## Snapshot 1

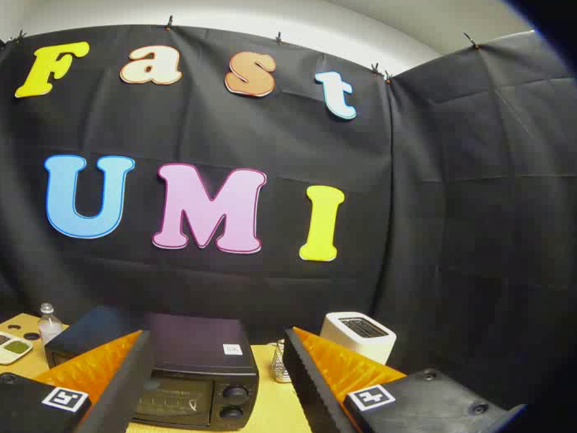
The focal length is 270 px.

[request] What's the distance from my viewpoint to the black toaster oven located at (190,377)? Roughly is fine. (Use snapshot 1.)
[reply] I'd say 289 mm.
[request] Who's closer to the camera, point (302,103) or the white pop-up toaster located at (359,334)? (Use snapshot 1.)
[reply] The nearer one is the white pop-up toaster located at (359,334).
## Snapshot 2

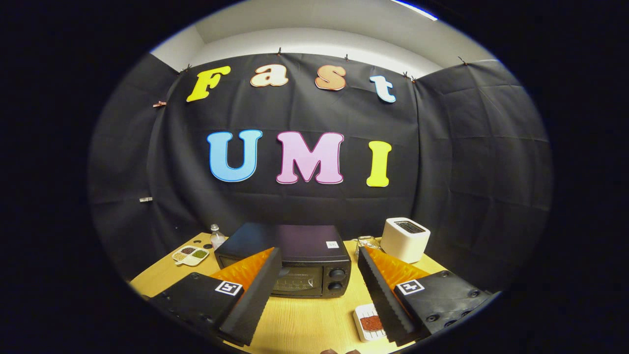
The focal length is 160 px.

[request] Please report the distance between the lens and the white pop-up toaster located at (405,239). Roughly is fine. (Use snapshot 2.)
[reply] Roughly 478 mm from the viewpoint.
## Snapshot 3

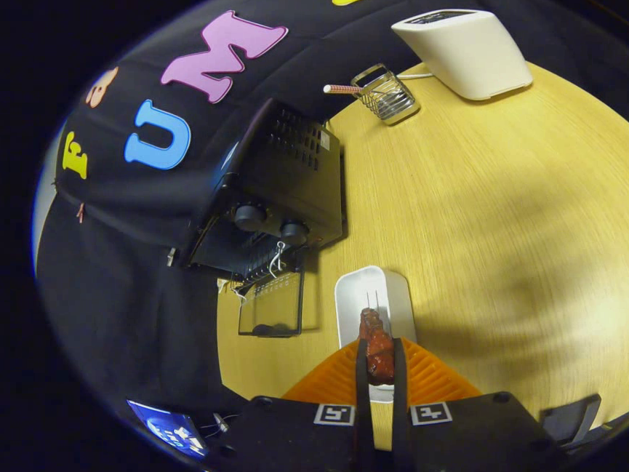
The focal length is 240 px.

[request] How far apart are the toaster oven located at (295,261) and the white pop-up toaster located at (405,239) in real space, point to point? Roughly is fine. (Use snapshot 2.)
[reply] It's about 393 mm.
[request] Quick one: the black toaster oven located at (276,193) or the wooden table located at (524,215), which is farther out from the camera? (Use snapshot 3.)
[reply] The black toaster oven, by depth.
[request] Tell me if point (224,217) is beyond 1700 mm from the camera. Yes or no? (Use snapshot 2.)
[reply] no
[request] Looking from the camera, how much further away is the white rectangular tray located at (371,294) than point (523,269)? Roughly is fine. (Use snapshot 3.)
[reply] Close to 94 mm.
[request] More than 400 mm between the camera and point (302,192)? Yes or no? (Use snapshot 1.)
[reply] yes
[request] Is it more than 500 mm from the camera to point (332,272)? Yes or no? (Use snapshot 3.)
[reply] no
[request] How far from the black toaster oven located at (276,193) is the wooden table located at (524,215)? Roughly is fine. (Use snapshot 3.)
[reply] My estimate is 273 mm.
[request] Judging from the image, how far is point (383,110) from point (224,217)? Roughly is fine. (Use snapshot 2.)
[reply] About 1237 mm, straight-line.
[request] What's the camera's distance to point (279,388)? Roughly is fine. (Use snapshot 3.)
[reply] 398 mm, roughly.
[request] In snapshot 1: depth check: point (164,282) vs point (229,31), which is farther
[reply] Point (229,31) is further away.
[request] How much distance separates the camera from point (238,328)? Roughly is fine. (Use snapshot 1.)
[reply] 472 mm.
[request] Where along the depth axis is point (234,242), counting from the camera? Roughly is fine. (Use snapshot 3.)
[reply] The camera is 551 mm from point (234,242).
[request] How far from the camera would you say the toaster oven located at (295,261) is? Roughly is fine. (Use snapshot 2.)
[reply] Roughly 306 mm.
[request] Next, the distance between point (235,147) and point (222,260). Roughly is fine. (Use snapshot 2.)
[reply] Roughly 662 mm in a straight line.
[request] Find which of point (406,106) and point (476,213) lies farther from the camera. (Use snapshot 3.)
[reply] Point (406,106) sits farther back.
